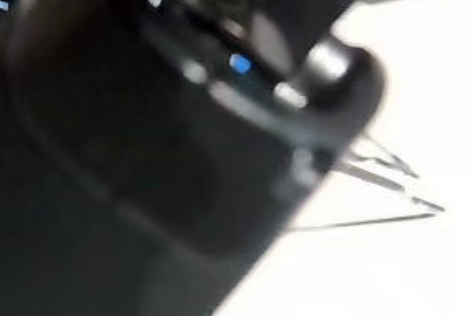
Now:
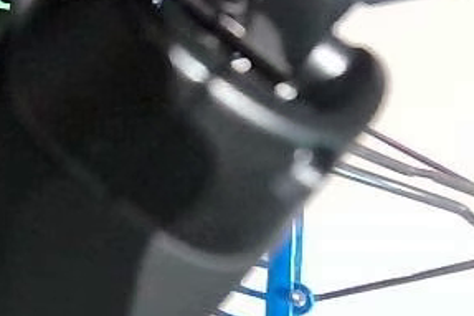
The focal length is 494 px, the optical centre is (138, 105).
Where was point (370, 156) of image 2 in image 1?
hidden
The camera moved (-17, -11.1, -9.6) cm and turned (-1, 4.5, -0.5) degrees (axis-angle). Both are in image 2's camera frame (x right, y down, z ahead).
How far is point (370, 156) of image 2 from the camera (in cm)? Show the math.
In image 1: hidden, so can't triangulate
Depth by eye ≈ 74.4 cm
